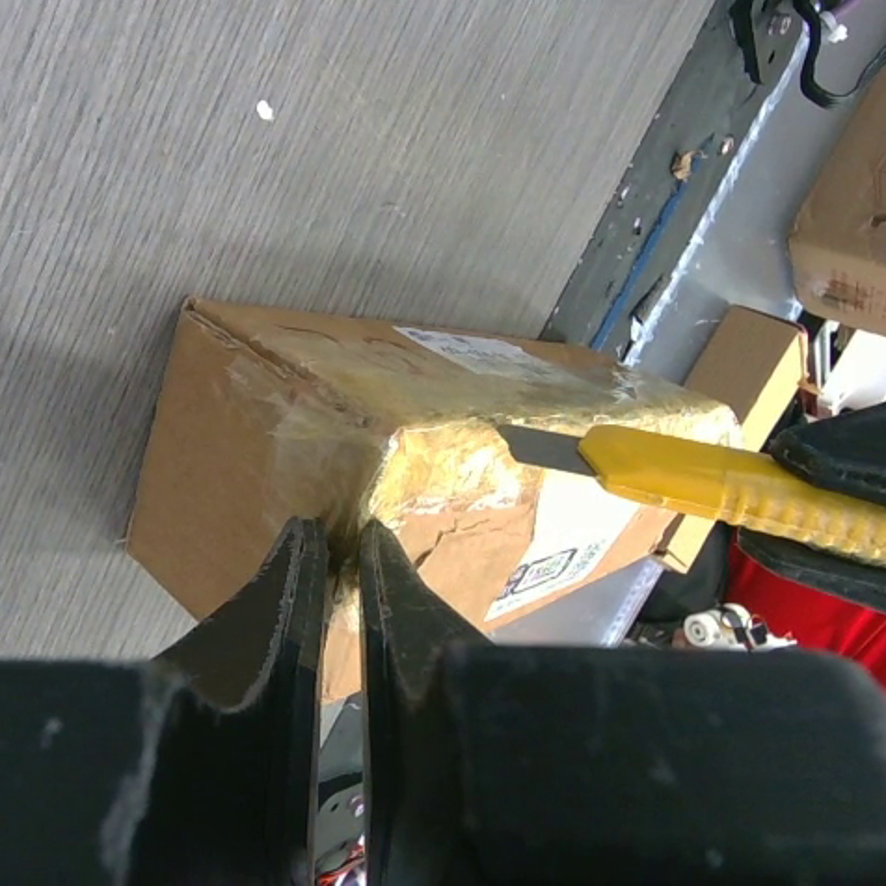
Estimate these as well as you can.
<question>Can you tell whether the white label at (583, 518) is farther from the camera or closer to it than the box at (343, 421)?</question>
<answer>farther</answer>
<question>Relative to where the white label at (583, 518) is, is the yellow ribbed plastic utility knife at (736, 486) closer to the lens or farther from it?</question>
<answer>closer</answer>
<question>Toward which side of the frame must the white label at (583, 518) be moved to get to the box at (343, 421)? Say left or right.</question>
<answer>left</answer>
